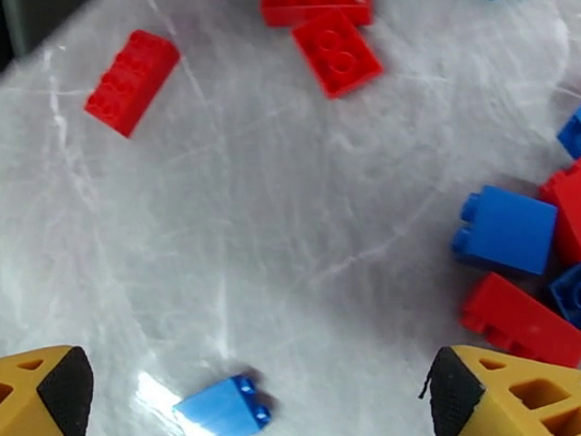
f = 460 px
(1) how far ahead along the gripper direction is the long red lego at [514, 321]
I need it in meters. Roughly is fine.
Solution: 0.05 meters
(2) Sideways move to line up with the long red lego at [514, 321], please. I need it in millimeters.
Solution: 106 millimeters to the right
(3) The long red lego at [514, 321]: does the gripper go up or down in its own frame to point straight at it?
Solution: Down
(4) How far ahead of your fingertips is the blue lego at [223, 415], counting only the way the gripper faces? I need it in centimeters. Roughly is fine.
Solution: 5 centimeters
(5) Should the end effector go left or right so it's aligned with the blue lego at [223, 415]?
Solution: Left
